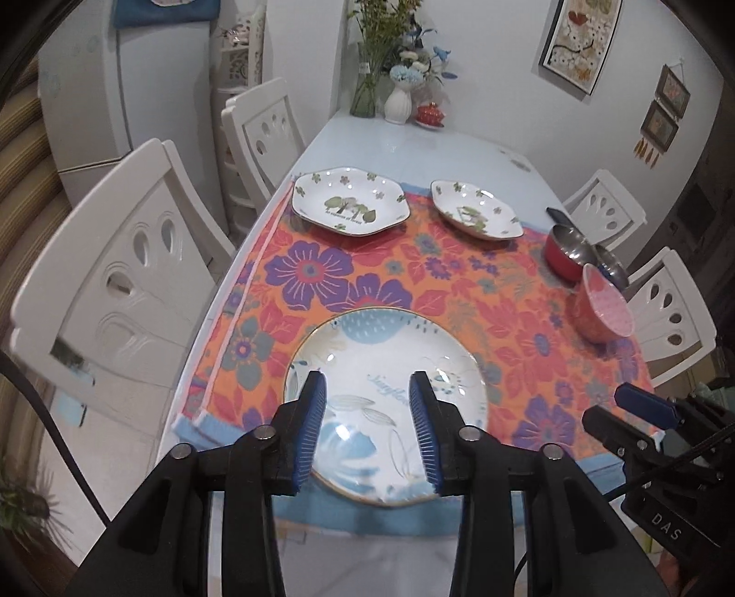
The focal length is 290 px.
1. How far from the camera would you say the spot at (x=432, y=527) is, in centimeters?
about 19.8cm
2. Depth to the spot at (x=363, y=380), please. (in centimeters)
about 27.6cm
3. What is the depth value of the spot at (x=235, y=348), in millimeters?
about 276mm
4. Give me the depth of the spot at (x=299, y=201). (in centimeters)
about 41.7cm
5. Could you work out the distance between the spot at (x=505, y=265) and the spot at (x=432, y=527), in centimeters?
about 40.1cm
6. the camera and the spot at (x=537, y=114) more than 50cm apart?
yes
